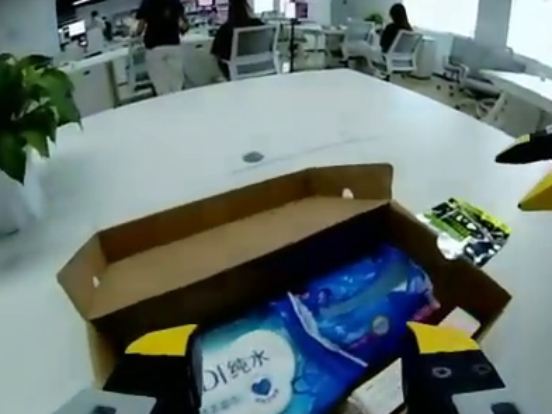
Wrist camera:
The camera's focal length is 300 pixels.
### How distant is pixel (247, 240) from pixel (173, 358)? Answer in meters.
0.197 m

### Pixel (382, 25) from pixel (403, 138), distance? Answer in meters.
4.076 m

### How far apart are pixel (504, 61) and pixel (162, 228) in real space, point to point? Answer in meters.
4.755 m

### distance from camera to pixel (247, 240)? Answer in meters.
0.279 m

